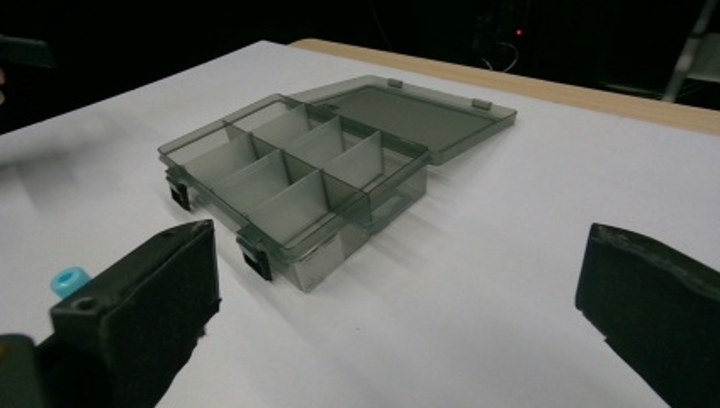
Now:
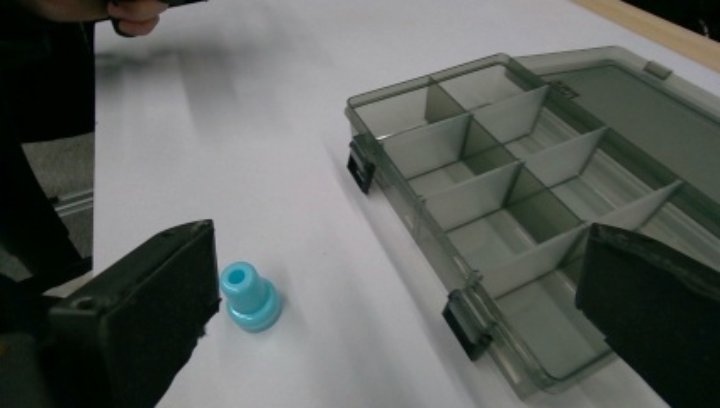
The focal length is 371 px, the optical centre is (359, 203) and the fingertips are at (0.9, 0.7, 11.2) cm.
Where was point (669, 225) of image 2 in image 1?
[393, 162]
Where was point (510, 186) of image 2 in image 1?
[286, 169]
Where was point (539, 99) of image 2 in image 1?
[302, 114]
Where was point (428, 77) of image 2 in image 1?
[221, 120]
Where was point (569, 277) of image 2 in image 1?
[336, 213]
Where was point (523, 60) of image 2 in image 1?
[297, 96]
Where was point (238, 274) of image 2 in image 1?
[66, 275]
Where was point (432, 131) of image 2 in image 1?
[225, 151]
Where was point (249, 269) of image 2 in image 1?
[77, 270]
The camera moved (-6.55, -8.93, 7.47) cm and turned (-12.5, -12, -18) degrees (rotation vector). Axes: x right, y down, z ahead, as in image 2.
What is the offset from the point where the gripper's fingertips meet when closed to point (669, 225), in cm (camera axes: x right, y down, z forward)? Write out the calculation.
In image 1: (393, 162)
Lens distortion: small
Corrected for the turn = (393, 162) rotated by (12.5, 12, 18) degrees = (502, 101)
Parallax in x = 502 - 669 = -167 px
Pixels from centre = 502 - 359 = 143 px
Depth = (focal length * move right - pixels from centre * move ahead) / parallax = (371 * (-6.55) - 143 * 7.47) / (-167) = (-2430.05 - 1068.21) / (-167) = -3498.26 / (-167) = 20.9 cm
Right of the camera: about 17.7 cm
Down from the camera: about 1.2 cm
Offset = (right, down, depth) - fingertips = (17.7, 1.2, 20.9) - (0.9, 0.7, 11.2) = (16.8, 0.5, 9.7) cm
Is that point where the fingertips would close? no
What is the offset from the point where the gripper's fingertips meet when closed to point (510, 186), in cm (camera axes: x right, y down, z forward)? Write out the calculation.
In image 1: (286, 169)
Lens distortion: small
Corrected for the turn = (286, 169) rotated by (12.5, 12, 18) degrees = (390, 77)
Parallax in x = 390 - 510 = -120 px
Pixels from centre = 390 - 359 = 31 px
Depth = (focal length * move right - pixels from centre * move ahead) / parallax = (371 * (-6.55) - 31 * 7.47) / (-120) = (-2430.05 - 231.57) / (-120) = -2661.62 / (-120) = 22.2 cm
Right of the camera = (x - centre x) * depth / focal length = (510 - 359) * 22.2 / 371 = 9.0 cm
Down from the camera = (y - centre y) * depth / focal length = (186 - 203) * 22.2 / 371 = -1.0 cm
Offset = (right, down, depth) - fingertips = (9.0, -1.0, 22.2) - (0.9, 0.7, 11.2) = (8.1, -1.7, 11.0) cm
Is that point where the fingertips would close? no
